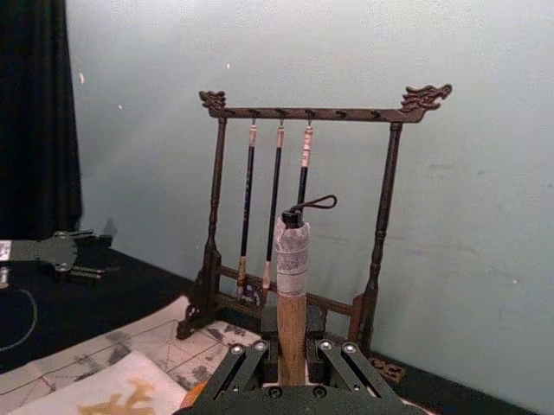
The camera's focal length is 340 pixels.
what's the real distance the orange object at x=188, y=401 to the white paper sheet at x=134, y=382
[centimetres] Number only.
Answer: 8.3
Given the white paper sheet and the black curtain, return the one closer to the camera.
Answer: white paper sheet
